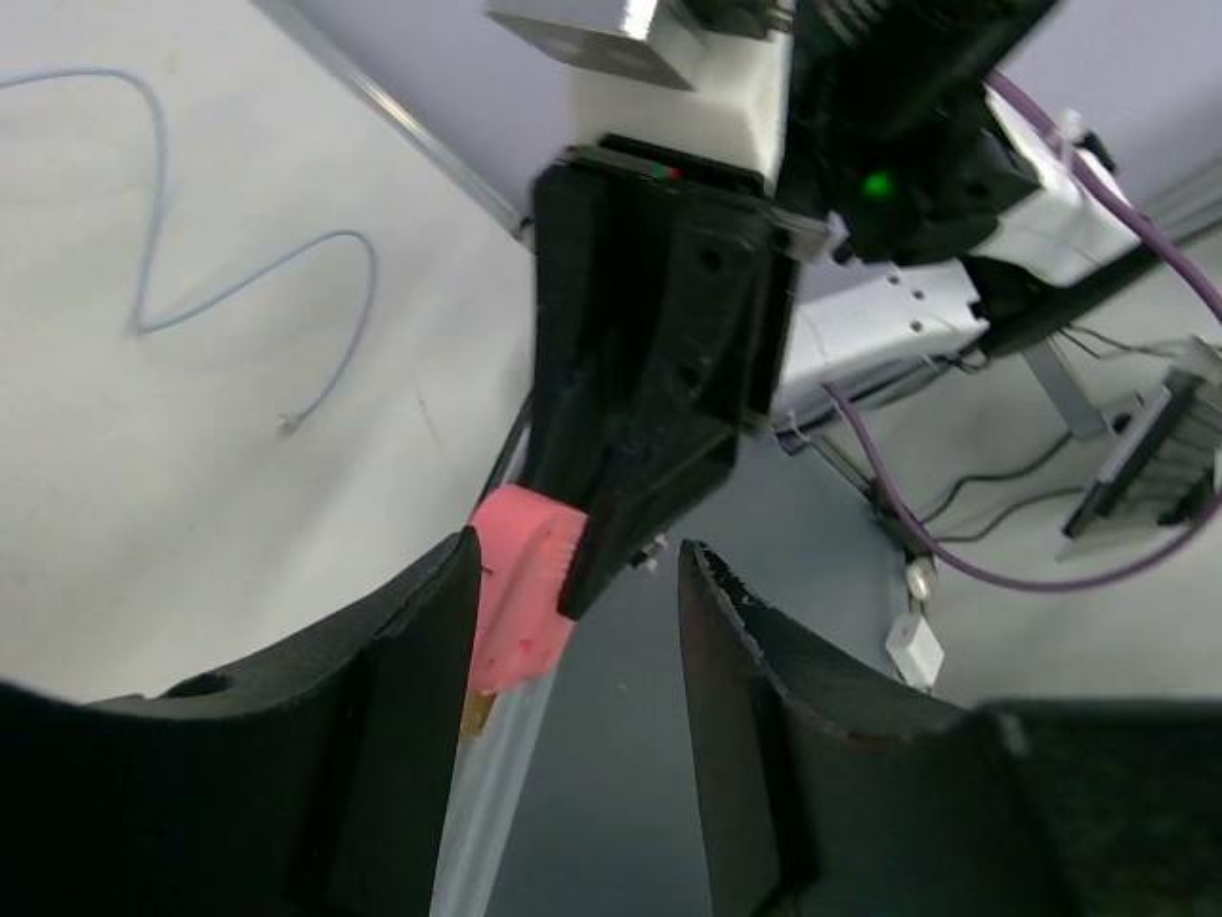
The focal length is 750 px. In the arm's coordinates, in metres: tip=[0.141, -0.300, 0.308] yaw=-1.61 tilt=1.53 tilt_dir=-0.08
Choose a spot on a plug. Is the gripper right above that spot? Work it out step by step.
Plug: pixel (520, 583)
Where the gripper would land: (171, 798)
Error right in the picture: about 0.013 m
Error up in the picture: about 0.015 m
Picture right, in the arm's axes = (cos(yaw), sin(yaw)) = (cos(-1.61), sin(-1.61)) = (-0.039, -0.999)
Picture up, in the arm's axes = (-sin(yaw), cos(yaw)) = (0.999, -0.039)
Move = error right * picture right + error up * picture up = 0.013 * (-0.039, -0.999) + 0.015 * (0.999, -0.039) = (0.014, -0.014) m
New position = tip + move = (0.141, -0.300) + (0.014, -0.014) = (0.155, -0.314) m
Length of the move = sqrt(0.014^2 + (-0.014)^2) = 0.01980 m
Lined up (within 0.02 m)? 0.01980 < 0.02, so yes
